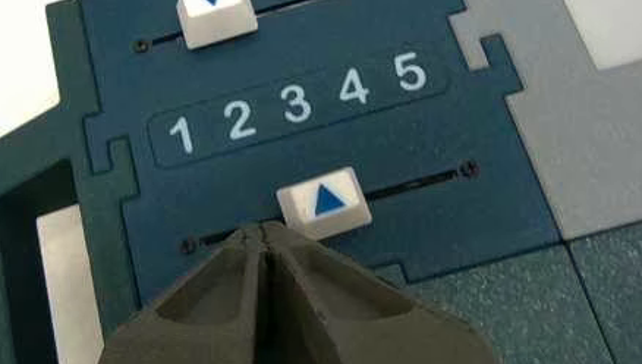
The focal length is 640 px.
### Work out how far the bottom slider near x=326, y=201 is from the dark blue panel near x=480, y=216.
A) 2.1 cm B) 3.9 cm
B)

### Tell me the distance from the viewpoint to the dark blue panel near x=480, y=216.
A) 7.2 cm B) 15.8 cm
B)

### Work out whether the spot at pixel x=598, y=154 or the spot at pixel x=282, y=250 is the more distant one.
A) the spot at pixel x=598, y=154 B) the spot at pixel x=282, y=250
A)

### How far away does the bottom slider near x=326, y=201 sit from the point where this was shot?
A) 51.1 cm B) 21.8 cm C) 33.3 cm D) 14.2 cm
D)

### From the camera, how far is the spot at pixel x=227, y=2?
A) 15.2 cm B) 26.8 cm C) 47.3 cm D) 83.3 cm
A)

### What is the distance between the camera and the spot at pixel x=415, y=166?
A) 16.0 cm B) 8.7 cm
A)

